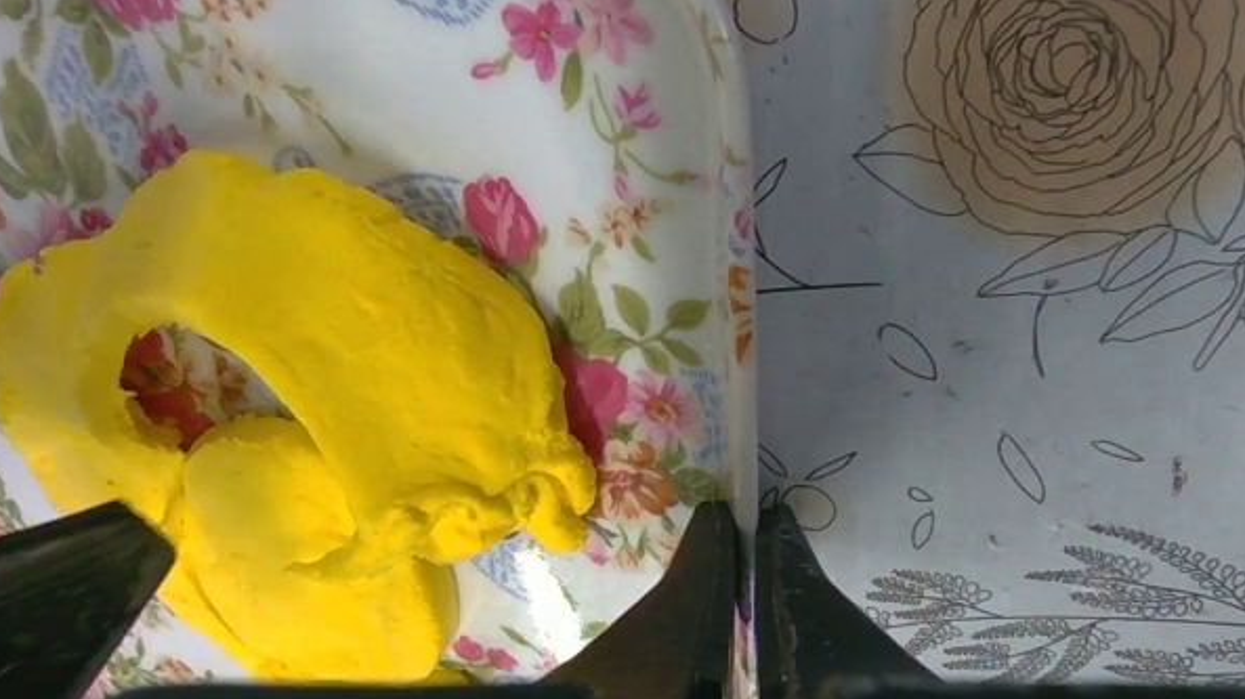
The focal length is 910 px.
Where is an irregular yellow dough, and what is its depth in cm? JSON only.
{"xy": [315, 506], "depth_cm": 16.1}
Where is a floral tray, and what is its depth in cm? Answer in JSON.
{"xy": [452, 49], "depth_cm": 12.4}
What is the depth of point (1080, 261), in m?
0.117
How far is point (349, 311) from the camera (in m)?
0.131
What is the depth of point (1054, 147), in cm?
11.1
